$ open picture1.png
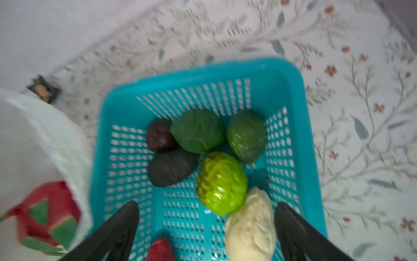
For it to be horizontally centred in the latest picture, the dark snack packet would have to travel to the right.
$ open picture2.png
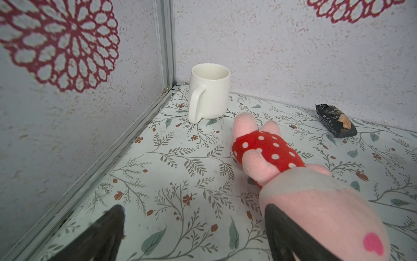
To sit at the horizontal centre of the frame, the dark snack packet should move left.
